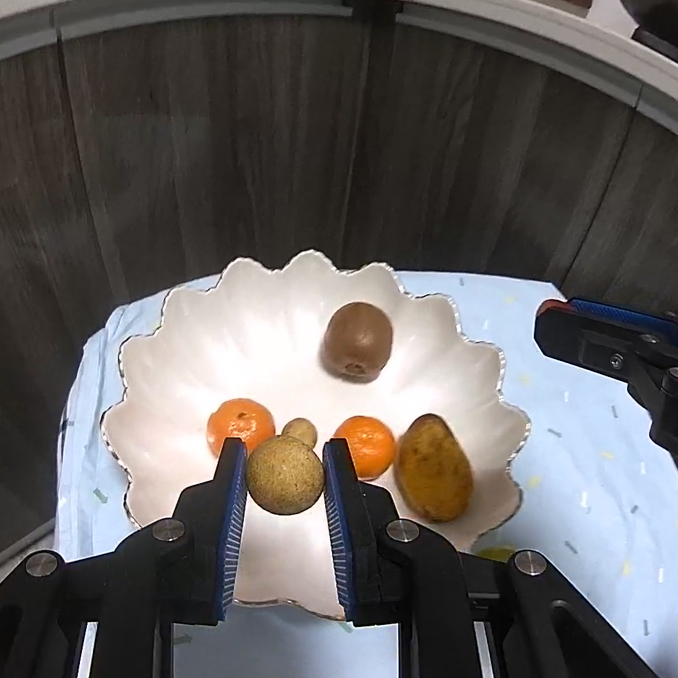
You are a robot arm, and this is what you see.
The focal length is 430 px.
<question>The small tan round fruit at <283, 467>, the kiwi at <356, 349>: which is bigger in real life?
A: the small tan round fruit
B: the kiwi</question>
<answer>B</answer>
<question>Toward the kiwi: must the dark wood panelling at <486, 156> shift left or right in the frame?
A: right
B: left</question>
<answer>B</answer>
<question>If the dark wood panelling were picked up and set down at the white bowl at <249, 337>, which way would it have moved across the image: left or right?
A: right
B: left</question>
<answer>B</answer>
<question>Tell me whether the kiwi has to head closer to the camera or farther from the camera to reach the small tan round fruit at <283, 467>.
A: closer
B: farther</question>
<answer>A</answer>
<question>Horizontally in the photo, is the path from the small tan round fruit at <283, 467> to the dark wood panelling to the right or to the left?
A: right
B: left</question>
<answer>A</answer>
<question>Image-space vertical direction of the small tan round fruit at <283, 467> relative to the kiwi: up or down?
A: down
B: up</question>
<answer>A</answer>
